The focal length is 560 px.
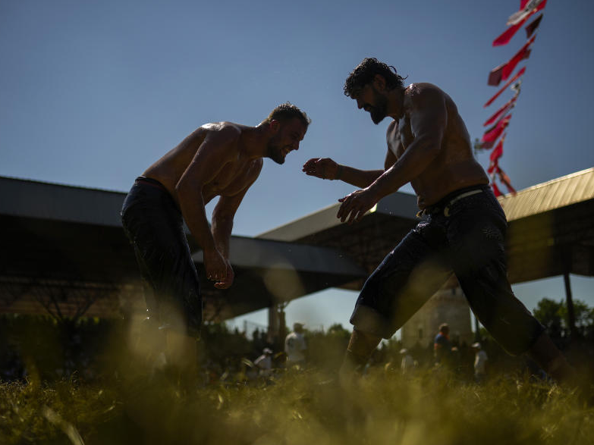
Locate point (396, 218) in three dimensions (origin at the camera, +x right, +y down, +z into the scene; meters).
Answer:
(3.96, -0.15, 22.33)

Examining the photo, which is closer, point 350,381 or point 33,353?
point 350,381

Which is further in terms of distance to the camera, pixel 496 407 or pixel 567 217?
pixel 567 217

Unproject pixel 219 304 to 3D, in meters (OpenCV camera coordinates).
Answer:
(-4.34, 4.61, 31.92)

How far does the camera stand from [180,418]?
1237 mm

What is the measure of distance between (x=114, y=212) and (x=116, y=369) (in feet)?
48.7

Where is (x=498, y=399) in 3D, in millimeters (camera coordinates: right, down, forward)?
(599, 527, 1655)

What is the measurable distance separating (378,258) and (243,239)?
368 inches

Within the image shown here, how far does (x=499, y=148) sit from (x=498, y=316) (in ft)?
3.70

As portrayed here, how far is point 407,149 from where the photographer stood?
2682mm

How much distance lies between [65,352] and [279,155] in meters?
16.3

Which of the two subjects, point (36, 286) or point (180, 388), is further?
point (36, 286)

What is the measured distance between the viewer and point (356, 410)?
1.32 meters

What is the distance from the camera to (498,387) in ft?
6.52

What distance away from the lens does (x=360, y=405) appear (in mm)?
1336

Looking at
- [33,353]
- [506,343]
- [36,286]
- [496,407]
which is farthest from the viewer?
[36,286]

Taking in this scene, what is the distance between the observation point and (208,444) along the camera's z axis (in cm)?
117

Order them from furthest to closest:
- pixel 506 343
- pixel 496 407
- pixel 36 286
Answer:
pixel 36 286 → pixel 506 343 → pixel 496 407

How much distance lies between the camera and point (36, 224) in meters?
15.8

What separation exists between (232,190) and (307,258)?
18054mm

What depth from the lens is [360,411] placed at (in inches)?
51.7

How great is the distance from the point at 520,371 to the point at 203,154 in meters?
2.20

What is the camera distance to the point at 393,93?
126 inches
